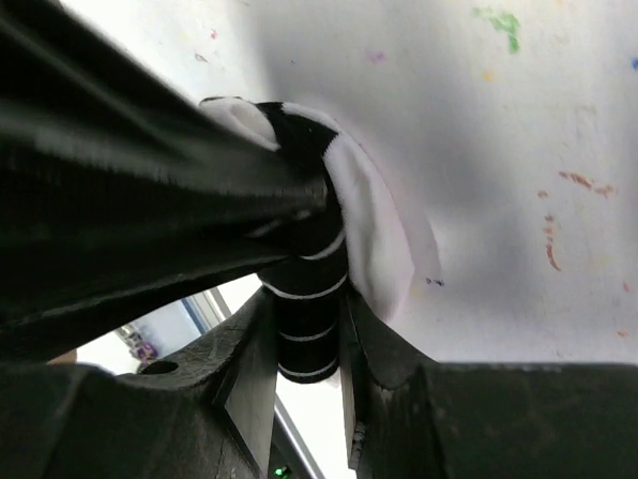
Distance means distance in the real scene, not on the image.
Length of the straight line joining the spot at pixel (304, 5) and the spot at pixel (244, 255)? Roughly 6.2 centimeters.
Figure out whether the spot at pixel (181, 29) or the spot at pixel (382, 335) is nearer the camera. The spot at pixel (382, 335).
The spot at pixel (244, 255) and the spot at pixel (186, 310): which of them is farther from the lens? The spot at pixel (186, 310).
